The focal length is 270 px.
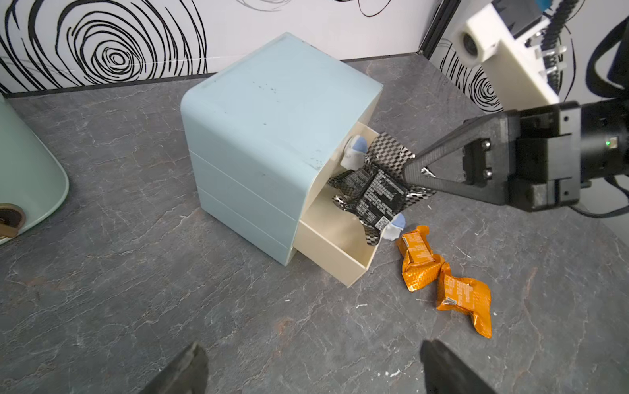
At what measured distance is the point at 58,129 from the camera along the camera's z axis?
371 mm

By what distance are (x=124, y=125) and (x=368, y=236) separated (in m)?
0.388

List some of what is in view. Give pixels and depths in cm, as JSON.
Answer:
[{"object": "bare table", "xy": [141, 290], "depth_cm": 28.4}, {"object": "lowest drawer", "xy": [331, 249], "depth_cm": 24.7}, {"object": "pale blue chest", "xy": [264, 125], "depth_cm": 22.1}]

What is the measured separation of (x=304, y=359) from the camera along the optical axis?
27.9cm

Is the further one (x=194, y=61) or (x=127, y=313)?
(x=194, y=61)

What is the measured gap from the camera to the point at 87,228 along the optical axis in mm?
307

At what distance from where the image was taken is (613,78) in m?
0.199

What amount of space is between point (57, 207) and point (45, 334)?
0.402ft

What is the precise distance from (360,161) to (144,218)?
26.9 cm

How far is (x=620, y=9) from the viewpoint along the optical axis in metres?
0.475

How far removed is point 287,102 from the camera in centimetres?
24.5

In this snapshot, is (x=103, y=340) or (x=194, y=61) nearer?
(x=103, y=340)

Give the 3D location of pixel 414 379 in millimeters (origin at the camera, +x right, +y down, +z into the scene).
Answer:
(111, 189, 293)

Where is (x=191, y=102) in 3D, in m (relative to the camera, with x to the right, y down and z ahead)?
(-0.101, -0.072, 0.220)

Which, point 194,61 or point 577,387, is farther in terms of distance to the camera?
point 194,61

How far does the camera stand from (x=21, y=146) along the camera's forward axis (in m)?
0.246

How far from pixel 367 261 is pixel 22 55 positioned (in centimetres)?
55.8

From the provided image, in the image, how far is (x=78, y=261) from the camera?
0.286m
